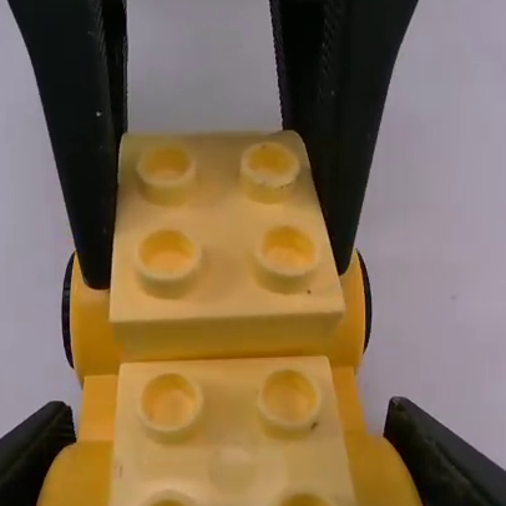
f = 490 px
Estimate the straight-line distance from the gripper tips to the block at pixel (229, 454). 3.0 centimetres.
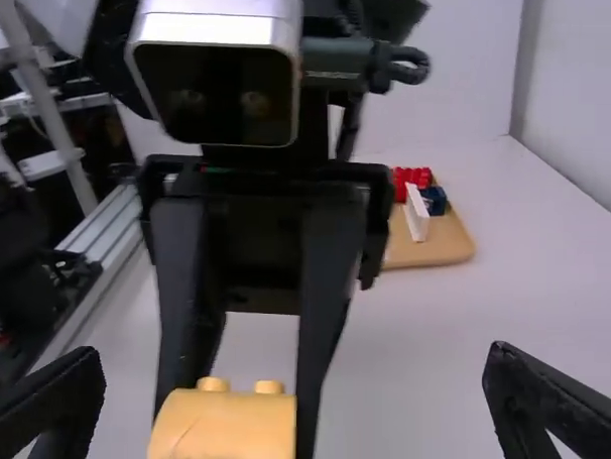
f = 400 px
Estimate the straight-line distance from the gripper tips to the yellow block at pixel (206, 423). 2.3 centimetres.
